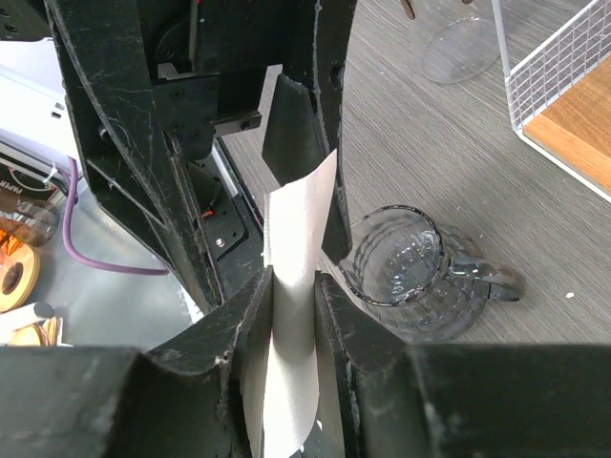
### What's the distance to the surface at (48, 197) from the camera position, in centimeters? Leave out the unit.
80.9

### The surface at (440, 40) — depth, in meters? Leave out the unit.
0.462

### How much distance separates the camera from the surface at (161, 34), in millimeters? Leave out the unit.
137

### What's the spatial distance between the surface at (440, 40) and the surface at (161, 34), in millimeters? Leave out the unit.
408

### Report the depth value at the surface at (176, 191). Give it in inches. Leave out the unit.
5.8

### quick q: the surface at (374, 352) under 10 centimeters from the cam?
yes

